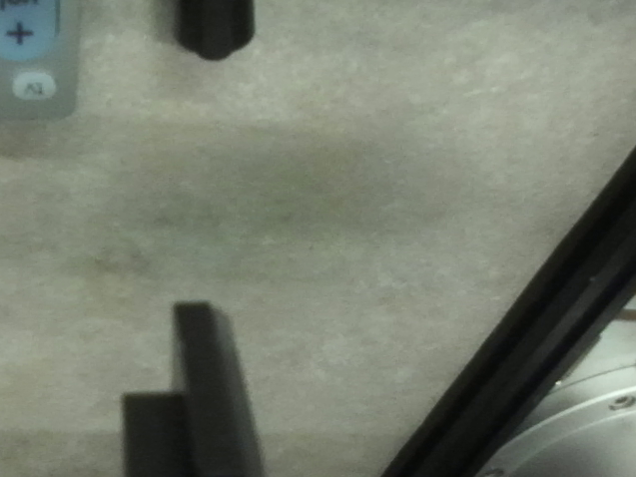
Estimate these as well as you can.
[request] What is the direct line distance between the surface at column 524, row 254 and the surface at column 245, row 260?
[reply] approx. 3.5 inches
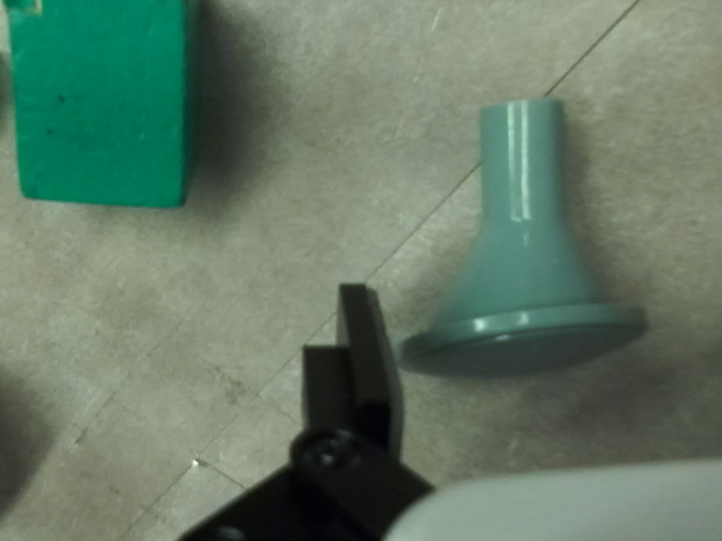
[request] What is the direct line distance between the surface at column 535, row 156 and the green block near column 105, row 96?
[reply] approx. 3.4 inches
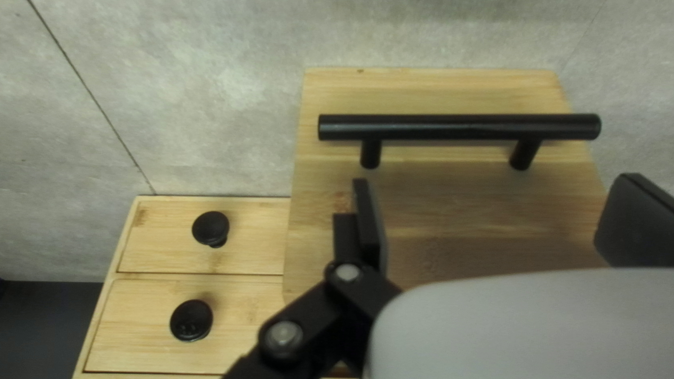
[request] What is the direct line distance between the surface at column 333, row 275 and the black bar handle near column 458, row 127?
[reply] approx. 5.0 inches
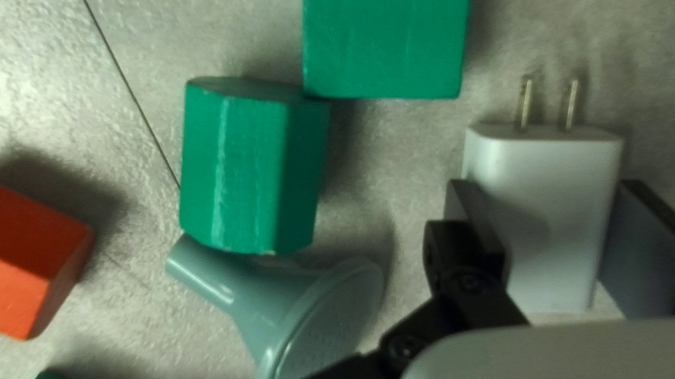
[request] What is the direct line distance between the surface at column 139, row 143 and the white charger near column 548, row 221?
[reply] approx. 4.9 inches
